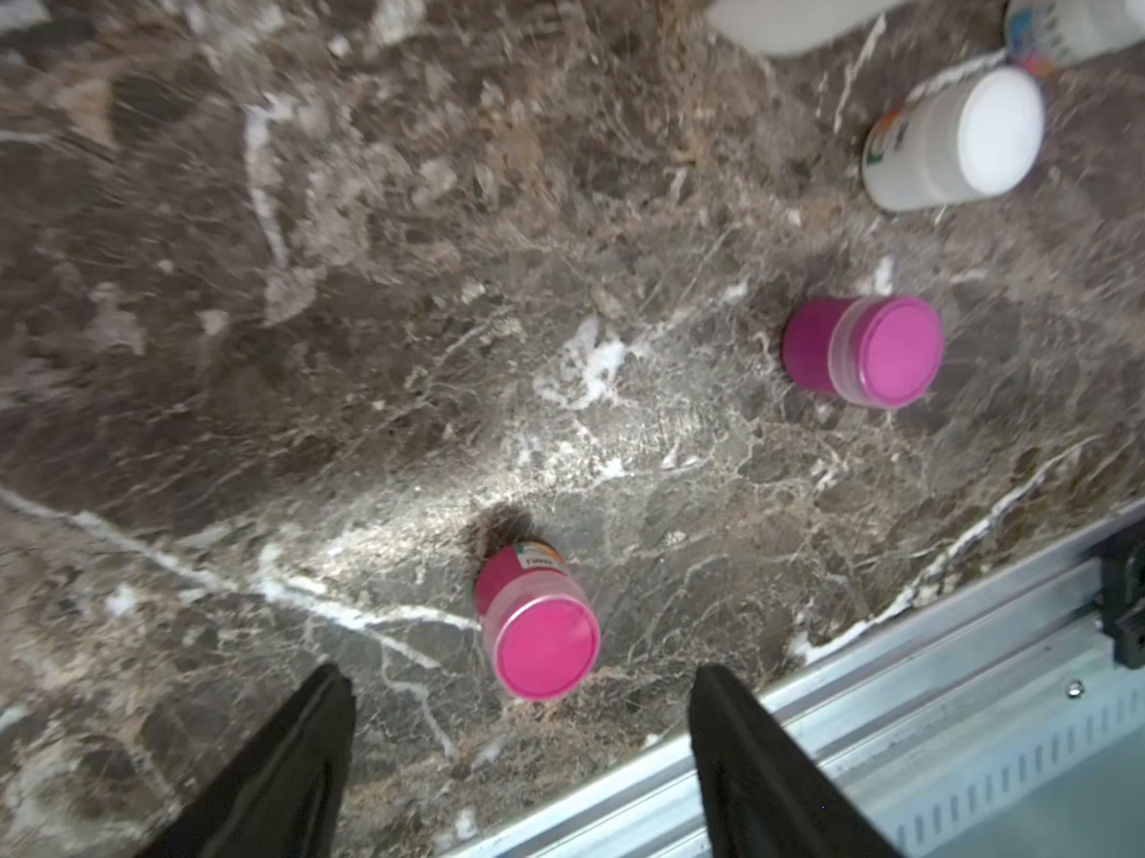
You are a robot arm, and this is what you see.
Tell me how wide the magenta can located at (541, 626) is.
3.2 centimeters
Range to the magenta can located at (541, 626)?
14.5 centimeters
